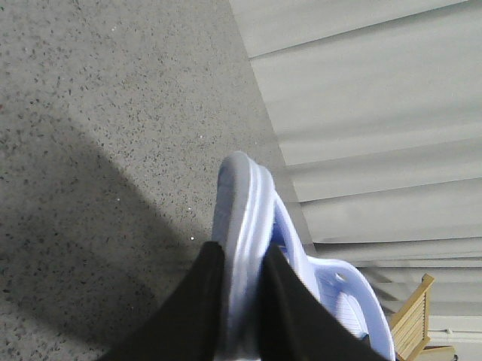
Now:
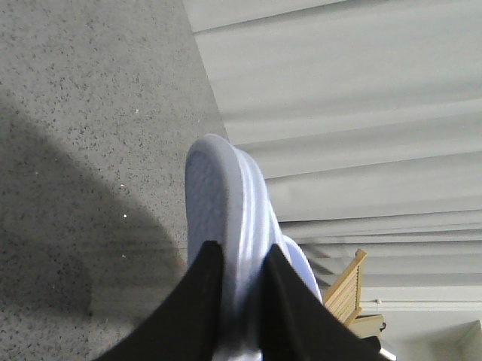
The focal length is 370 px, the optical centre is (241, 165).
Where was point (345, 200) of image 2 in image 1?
[408, 221]
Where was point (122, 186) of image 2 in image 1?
[189, 210]
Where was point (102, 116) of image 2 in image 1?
[172, 144]
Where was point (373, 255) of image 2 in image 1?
[441, 280]
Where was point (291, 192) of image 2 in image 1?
[349, 212]
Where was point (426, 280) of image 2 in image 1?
out of view
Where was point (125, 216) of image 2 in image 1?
[192, 238]
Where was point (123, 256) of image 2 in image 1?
hidden
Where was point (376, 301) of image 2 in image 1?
[446, 331]
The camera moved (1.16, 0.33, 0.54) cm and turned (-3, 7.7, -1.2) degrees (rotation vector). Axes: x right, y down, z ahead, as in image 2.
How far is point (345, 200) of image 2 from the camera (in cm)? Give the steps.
Match in image 1: (408, 221)
Lens distortion: small
Corrected for the turn = (408, 221) rotated by (3, -7.7, 1.2) degrees = (349, 202)
Shift in x = 349 - 345 = 4 px, too small to triangulate
Depth ≈ 88.8 cm
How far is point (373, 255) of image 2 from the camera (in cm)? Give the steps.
Match in image 1: (441, 280)
Lens distortion: small
Corrected for the turn = (441, 280) rotated by (3, -7.7, 1.2) degrees = (376, 256)
Shift in x = 376 - 373 = 3 px, too small to triangulate
Depth ≈ 112.5 cm
